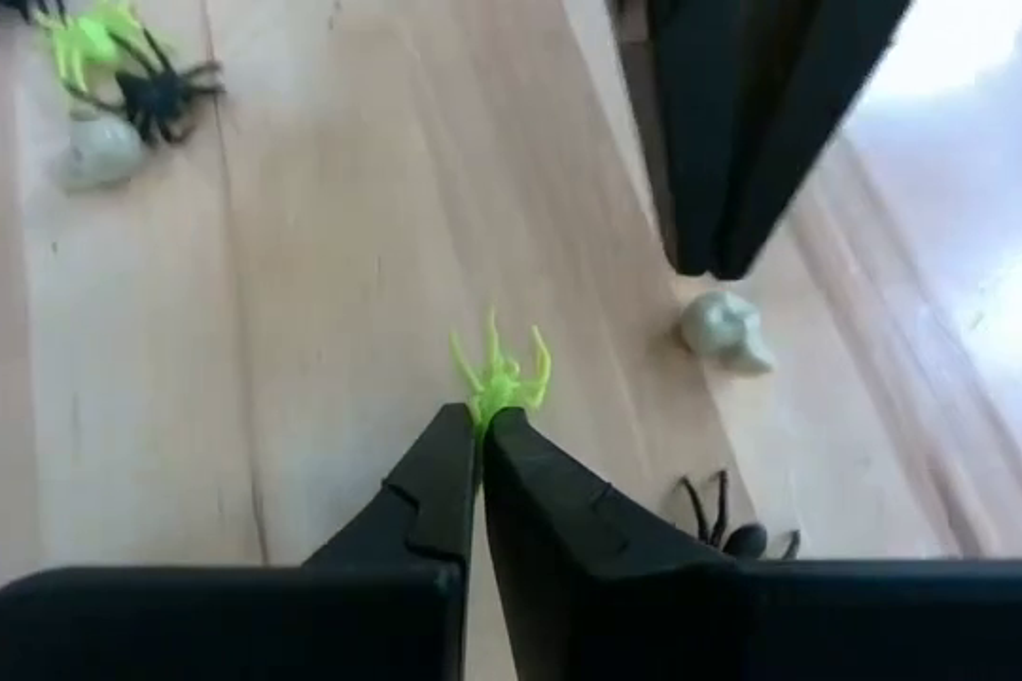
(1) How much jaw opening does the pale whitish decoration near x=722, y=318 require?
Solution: about 0.7 inches
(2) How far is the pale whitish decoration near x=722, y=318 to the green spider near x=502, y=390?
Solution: about 1.8 inches
